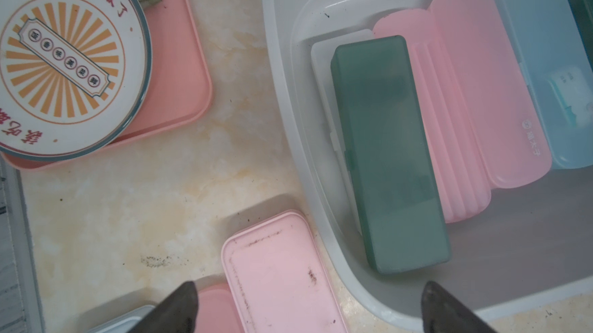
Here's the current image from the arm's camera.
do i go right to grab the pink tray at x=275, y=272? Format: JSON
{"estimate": false}

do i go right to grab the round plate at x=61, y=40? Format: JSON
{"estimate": false}

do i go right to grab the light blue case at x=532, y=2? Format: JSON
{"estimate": true}

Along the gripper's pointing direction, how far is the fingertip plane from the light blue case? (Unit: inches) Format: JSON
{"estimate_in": 8.9}

